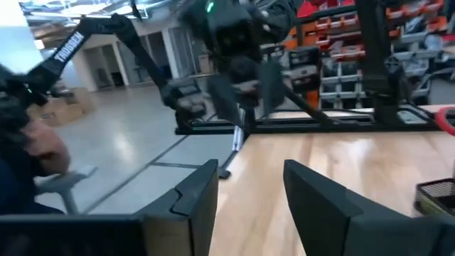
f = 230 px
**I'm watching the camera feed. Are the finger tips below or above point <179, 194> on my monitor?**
In the shot, the finger tips are above point <179, 194>.

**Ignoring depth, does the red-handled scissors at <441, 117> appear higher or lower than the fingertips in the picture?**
In the picture, the red-handled scissors at <441, 117> appears higher than the fingertips.

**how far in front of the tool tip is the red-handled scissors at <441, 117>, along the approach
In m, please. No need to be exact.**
Roughly 0.19 meters ahead of the tips.

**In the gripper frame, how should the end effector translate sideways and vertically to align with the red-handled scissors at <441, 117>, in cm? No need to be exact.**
It's 27 centimeters right and 4 centimeters down in the gripper's frame.

